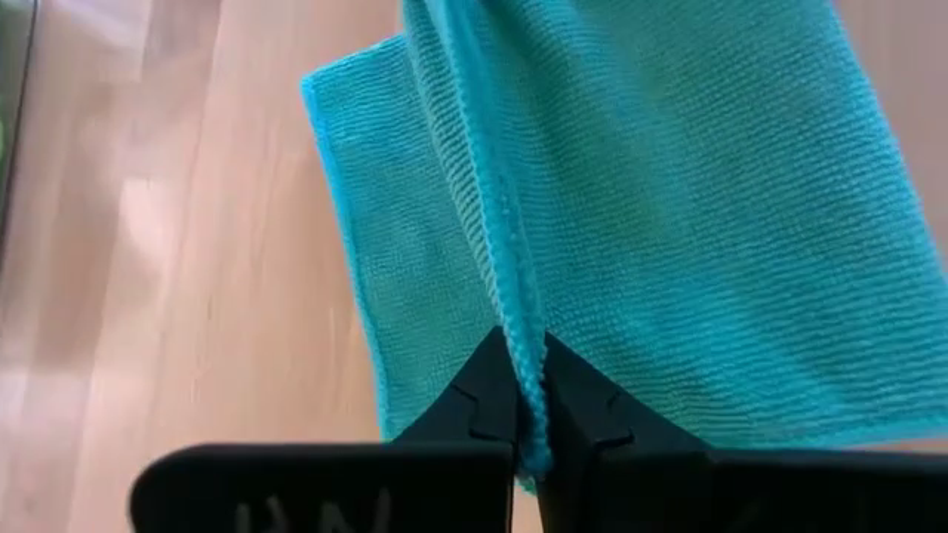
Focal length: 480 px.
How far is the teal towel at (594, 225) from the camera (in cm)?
12.8
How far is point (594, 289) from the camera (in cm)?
12.8
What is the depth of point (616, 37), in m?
0.135
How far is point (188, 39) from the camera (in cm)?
22.3
